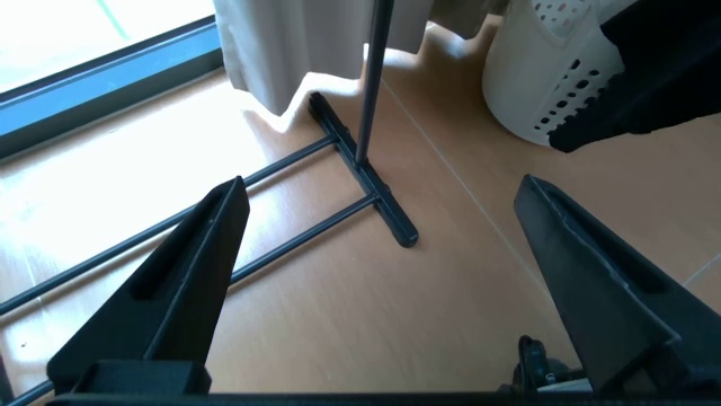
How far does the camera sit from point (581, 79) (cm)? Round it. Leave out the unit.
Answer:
61
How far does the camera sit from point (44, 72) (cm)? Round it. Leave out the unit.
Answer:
76
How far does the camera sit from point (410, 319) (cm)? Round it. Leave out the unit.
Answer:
70
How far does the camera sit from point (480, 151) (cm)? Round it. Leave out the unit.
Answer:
85
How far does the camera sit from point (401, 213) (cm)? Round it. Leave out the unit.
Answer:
76
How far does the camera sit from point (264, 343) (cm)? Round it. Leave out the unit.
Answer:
67
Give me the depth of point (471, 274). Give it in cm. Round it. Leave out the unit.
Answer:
74
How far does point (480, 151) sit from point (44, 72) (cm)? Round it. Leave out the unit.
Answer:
94
